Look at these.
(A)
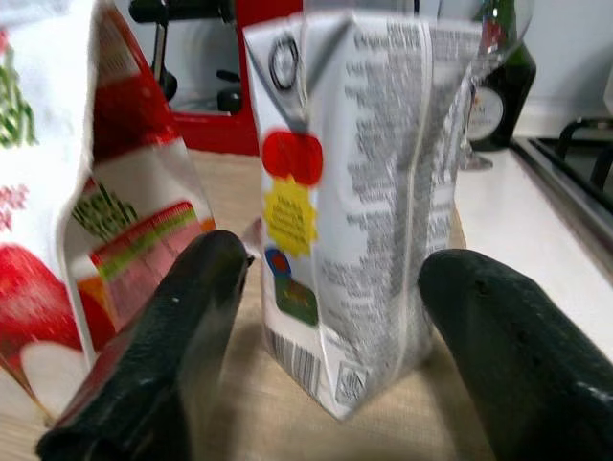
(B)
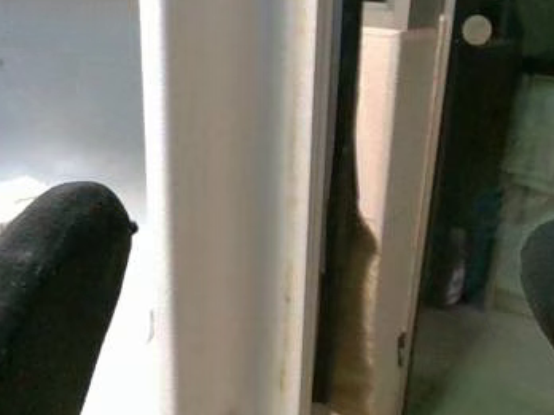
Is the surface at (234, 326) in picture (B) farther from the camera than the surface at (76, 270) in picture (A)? yes
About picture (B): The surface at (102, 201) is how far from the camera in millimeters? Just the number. 93
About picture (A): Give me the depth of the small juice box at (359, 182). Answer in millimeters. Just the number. 80
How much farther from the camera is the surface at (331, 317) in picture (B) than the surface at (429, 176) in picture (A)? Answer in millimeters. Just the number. 254
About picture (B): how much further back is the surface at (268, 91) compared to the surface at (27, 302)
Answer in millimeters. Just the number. 217
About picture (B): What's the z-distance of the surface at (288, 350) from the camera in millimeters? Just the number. 339
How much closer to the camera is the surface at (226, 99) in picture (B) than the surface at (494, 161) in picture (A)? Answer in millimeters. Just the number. 101
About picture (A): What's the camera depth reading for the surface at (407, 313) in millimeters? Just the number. 96
